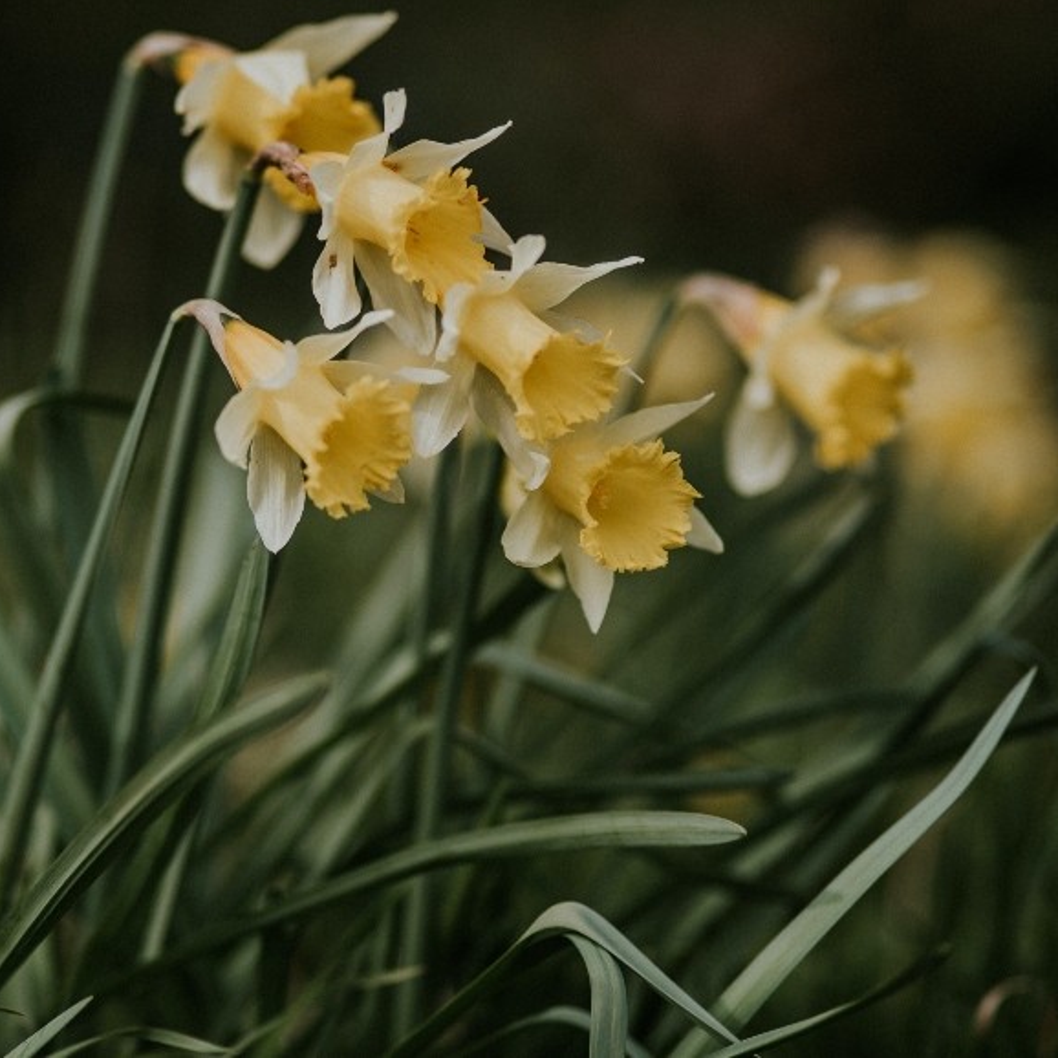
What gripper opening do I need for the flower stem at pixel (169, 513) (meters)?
0.005
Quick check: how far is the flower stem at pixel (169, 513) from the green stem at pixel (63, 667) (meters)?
0.036
